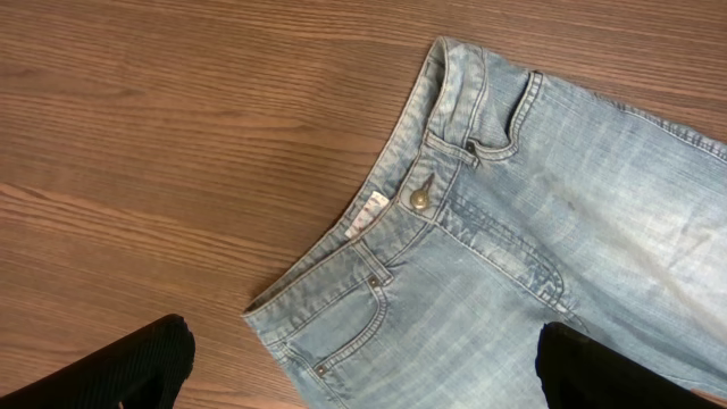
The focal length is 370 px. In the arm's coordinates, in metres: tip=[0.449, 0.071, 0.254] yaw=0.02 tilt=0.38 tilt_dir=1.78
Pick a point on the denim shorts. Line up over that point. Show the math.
Denim shorts: pixel (534, 216)
Going straight down, the gripper lands at: (384, 219)
Gap right in the image: about 0.139 m
Gap up in the image: about 0.005 m
Image right, in the arm's axes = (cos(yaw), sin(yaw)) = (cos(0.02), sin(0.02)) = (1.000, 0.020)
Image up, in the arm's axes = (-sin(yaw), cos(yaw)) = (-0.020, 1.000)
Move = gap right * image right + gap up * image up = 0.139 * (1.000, 0.020) + 0.005 * (-0.020, 1.000) = (0.139, 0.008) m
Goal = tip + move = (0.449, 0.071) + (0.139, 0.008) = (0.588, 0.079) m
Distance to move = sqrt(0.139^2 + 0.008^2) = 0.139 m
Lined up to begin with (within 0.02 m)? 0.139 >= 0.02, so no
